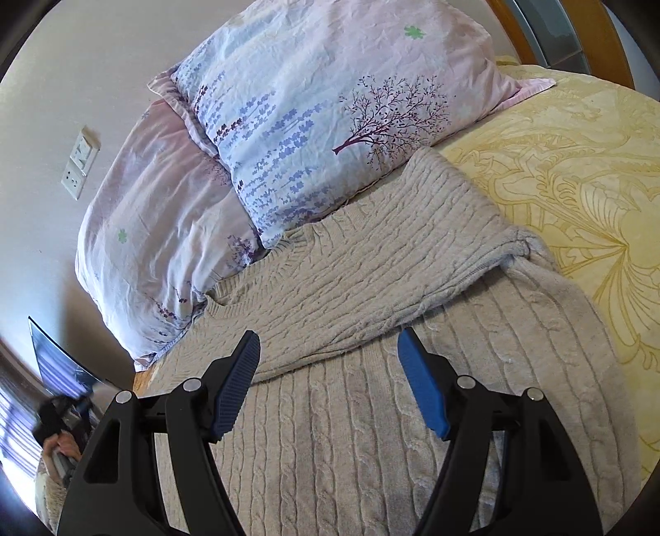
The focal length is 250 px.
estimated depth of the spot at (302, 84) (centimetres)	22.2
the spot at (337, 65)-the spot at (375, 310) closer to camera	spot at (375, 310)
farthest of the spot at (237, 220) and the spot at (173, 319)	spot at (173, 319)
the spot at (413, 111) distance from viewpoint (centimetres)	21.5
